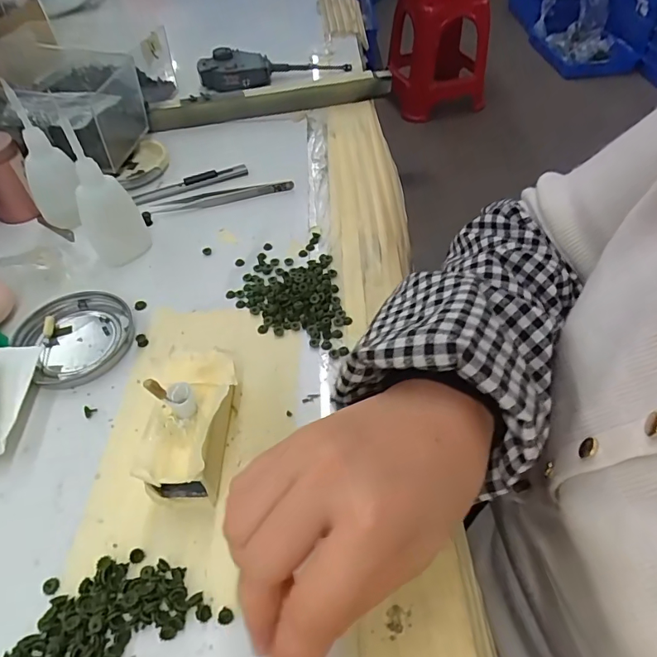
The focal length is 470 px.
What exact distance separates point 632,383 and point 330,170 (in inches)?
12.86

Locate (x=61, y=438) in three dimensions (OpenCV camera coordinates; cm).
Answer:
(-16.0, 6.6, 28.0)

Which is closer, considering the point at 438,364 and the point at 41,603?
the point at 438,364

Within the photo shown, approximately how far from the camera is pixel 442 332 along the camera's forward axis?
0.669ft

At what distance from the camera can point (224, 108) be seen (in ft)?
1.690

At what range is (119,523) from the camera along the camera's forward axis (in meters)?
0.245

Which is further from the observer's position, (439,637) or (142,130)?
(142,130)

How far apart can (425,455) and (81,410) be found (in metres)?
0.220

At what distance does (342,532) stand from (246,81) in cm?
55.1

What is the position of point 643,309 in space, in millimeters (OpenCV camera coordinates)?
(144, -9, 214)

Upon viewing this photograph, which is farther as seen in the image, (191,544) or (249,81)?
(249,81)

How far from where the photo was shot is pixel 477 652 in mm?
206

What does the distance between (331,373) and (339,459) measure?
13.2 centimetres

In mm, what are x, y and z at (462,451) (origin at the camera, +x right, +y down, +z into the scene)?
(57, 52, 198)

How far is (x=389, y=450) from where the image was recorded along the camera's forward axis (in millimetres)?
175

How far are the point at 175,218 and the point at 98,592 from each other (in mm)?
296

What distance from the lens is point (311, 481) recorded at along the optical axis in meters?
0.172

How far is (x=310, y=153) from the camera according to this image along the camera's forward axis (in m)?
0.479

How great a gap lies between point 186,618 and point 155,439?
3.31 inches

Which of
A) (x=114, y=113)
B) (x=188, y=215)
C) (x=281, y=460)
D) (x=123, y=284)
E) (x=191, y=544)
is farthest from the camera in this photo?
(x=114, y=113)

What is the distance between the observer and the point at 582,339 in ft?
0.827

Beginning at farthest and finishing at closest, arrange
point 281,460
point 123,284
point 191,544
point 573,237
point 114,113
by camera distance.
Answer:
point 114,113 → point 123,284 → point 573,237 → point 191,544 → point 281,460

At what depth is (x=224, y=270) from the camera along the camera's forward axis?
0.375 metres
